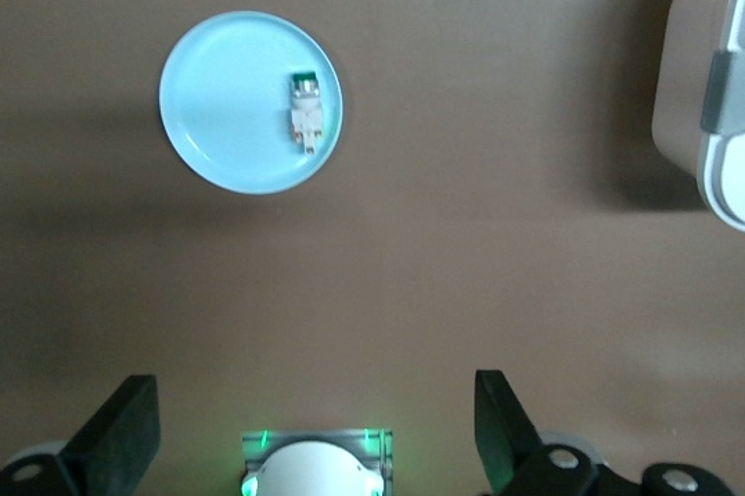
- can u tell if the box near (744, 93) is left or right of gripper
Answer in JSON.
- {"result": "right"}
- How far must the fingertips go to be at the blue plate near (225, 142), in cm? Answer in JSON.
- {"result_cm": 43.3}
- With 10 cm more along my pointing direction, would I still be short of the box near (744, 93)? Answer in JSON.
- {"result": true}
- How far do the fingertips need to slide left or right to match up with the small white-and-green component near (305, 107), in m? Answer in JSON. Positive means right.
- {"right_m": -0.038}
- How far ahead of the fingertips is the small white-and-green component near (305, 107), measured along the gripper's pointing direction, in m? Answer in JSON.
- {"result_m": 0.373}
